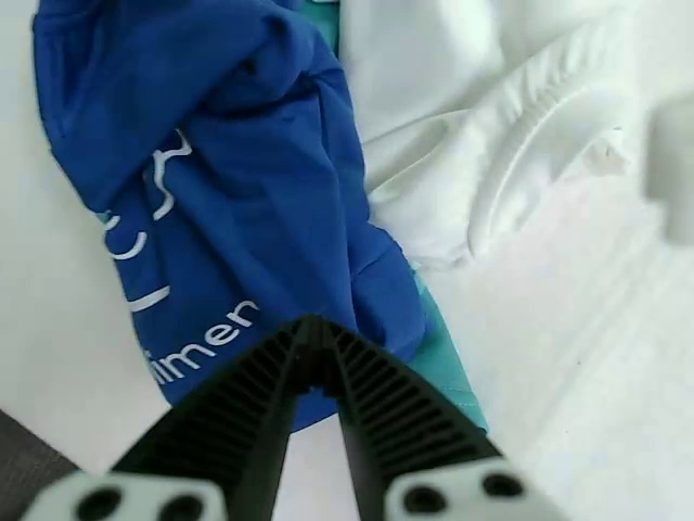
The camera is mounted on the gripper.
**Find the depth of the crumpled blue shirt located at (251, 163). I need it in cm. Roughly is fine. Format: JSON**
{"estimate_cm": 18}

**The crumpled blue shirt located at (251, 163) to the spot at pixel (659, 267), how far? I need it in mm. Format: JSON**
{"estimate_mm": 187}

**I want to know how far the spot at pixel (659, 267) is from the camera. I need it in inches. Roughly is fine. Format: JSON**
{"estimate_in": 9}

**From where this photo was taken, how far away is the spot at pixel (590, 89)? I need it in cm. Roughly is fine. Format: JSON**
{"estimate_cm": 17}

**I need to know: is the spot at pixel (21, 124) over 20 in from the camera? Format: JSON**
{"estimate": false}

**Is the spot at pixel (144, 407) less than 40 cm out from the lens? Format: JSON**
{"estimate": true}

